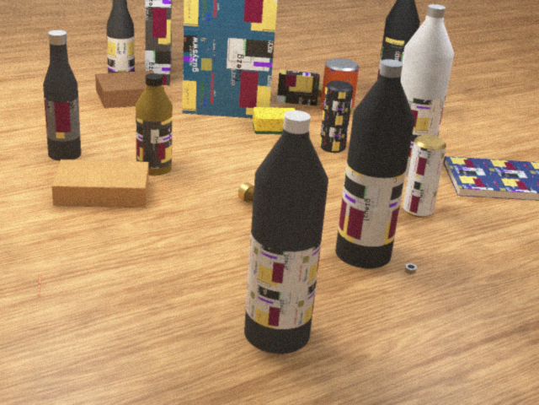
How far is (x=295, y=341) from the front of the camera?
3.296 feet

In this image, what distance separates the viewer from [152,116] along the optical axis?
135.6 centimetres

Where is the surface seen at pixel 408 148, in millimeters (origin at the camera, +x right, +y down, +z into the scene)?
(198, -77, 1119)

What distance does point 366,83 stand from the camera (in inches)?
75.20

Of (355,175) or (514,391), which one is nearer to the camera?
(514,391)

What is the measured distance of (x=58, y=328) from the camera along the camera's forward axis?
1020 mm

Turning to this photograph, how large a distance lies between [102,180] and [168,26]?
0.566m

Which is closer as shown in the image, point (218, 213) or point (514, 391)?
point (514, 391)

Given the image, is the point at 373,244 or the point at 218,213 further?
the point at 218,213

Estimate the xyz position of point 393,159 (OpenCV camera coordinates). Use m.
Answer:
(0.176, -0.061, 1.109)

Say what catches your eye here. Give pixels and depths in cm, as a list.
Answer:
- sponge (269, 120): 159.1 cm
- bottle (61, 102): 138.2 cm

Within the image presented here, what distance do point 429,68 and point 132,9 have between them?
1217mm

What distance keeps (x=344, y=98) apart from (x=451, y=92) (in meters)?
0.510

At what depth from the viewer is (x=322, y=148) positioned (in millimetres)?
1556

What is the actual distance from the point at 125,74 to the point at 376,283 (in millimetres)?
847

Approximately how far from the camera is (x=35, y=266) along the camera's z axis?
3.739ft

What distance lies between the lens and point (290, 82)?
1738 millimetres

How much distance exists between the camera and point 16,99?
167.5 centimetres
